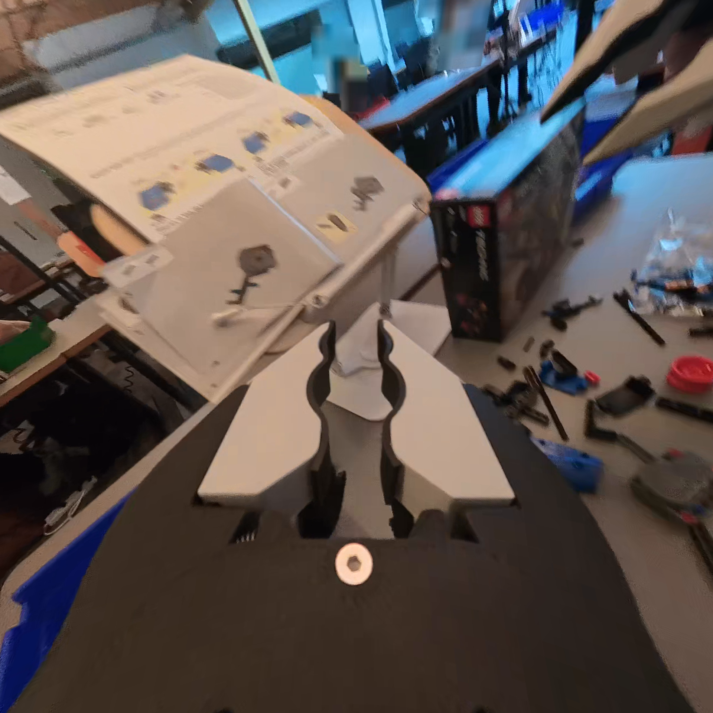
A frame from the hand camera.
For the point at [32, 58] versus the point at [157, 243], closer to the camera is the point at [157, 243].
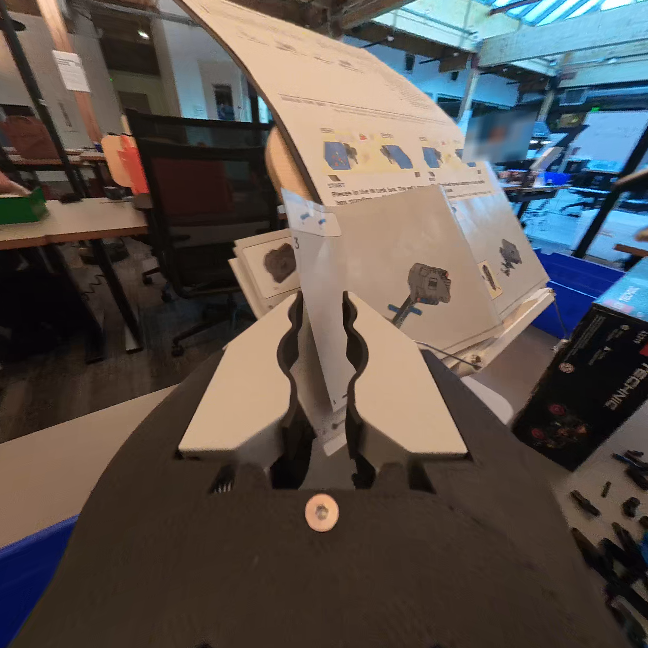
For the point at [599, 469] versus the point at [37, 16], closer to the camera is the point at [599, 469].
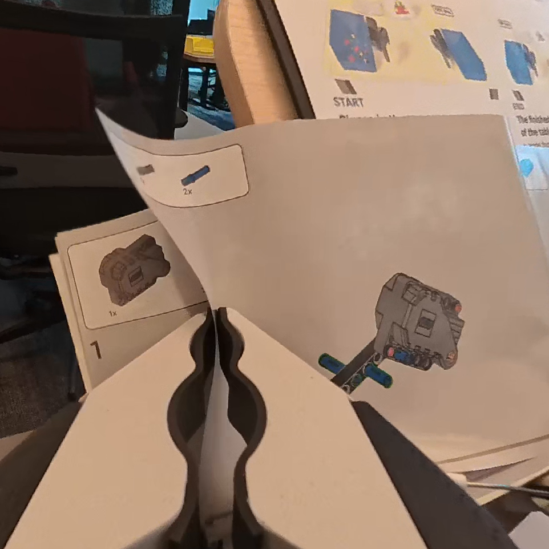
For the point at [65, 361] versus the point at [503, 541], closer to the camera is the point at [503, 541].
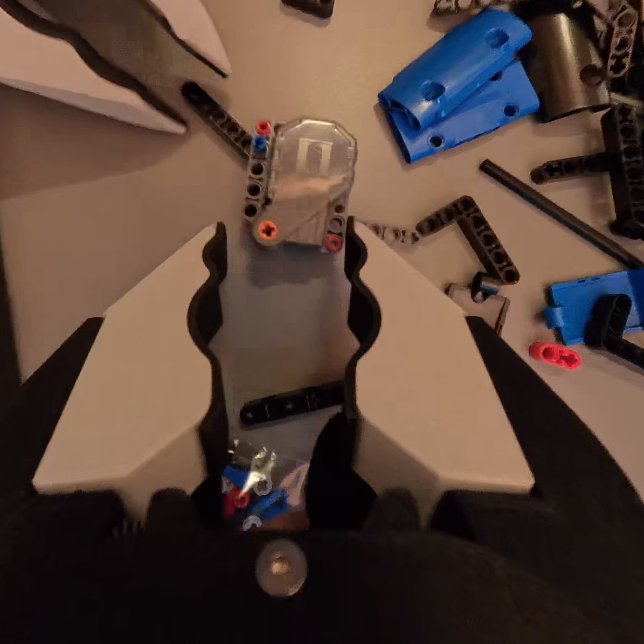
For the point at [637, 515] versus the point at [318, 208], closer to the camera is the point at [637, 515].
